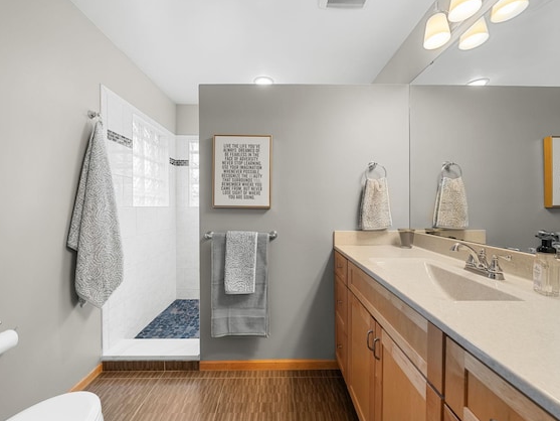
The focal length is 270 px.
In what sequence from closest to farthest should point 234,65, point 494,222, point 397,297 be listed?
point 397,297 < point 494,222 < point 234,65

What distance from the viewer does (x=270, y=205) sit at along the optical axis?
193cm

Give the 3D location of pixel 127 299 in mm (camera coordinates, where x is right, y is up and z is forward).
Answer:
(-1315, -764, 2330)

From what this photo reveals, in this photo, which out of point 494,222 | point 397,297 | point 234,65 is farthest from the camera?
point 234,65

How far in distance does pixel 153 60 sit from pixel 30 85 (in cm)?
113

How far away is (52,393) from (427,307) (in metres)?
2.00

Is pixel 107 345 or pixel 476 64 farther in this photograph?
pixel 107 345

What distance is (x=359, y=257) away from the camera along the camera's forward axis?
4.97ft

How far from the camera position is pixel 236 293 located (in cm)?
183

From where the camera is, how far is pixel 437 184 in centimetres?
163

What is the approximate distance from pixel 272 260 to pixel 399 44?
186 centimetres

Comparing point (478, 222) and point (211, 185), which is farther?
point (211, 185)

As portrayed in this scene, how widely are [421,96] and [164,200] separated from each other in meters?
2.69

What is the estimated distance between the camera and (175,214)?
3329mm

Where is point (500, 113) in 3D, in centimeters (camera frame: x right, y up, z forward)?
(98, 43, 119)

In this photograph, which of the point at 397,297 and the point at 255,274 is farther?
the point at 255,274

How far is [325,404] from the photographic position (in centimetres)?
162

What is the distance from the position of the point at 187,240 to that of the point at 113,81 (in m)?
1.87

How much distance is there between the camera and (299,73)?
240cm

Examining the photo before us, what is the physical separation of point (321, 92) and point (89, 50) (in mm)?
1612

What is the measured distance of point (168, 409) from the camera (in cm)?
159

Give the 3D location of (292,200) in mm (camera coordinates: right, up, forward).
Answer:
(87, 70, 1945)

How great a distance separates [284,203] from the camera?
6.37ft
